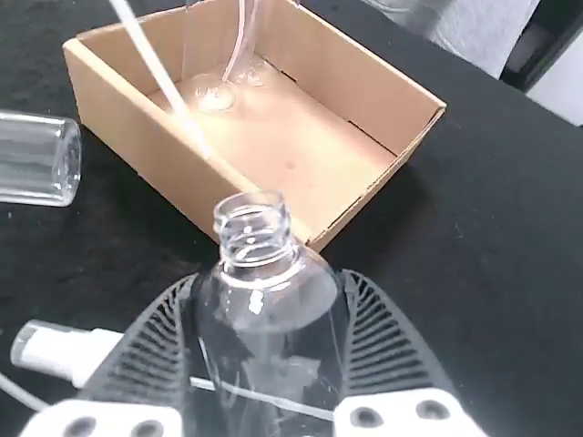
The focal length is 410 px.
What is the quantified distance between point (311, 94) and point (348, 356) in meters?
0.249

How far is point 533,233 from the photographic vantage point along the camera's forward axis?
11.12 inches

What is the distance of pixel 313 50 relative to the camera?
28.7 centimetres

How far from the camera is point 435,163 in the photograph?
11.71 inches

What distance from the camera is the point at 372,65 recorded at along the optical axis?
26.9 centimetres

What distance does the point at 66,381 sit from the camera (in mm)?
166

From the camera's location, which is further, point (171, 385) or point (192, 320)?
point (192, 320)

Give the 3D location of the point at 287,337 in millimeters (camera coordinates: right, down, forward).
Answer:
(0, 31, 103)

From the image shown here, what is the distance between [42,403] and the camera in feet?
0.522

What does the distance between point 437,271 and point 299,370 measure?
16.0cm

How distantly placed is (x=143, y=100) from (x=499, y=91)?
32.9 centimetres

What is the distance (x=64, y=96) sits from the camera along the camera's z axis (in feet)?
0.819

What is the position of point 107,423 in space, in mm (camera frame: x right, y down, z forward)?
(-31, 37, 73)

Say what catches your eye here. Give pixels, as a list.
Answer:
- clear open-necked bottle [261, 278]

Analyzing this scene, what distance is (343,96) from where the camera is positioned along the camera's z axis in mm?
294

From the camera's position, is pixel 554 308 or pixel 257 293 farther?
pixel 554 308

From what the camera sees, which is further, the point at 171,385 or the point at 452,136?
the point at 452,136

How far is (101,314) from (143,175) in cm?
7.7
